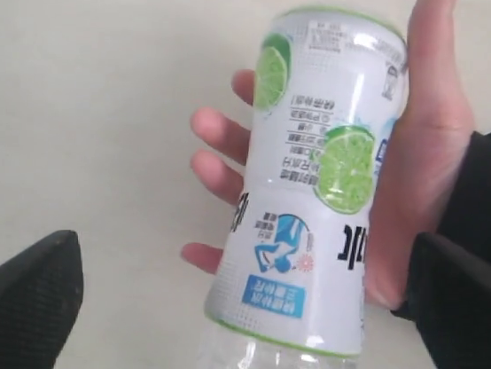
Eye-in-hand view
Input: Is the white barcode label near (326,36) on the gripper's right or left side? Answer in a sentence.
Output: From the hand's current position, the white barcode label near (326,36) is to the right.
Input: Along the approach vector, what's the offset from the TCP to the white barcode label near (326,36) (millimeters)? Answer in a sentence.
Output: The fingertips would come level with the white barcode label near (326,36) after a forward move of 51 millimeters.
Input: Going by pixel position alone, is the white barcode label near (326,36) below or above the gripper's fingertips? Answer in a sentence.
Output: The white barcode label near (326,36) appears above the gripper's fingertips in the photo.
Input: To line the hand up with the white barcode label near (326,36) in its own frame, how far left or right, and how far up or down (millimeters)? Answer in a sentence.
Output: To line the gripper up with the white barcode label near (326,36) in its own frame, it should move 29 millimeters right and 53 millimeters up.
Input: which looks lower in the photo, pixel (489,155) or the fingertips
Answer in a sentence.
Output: In the photo, the fingertips appear lower than pixel (489,155).
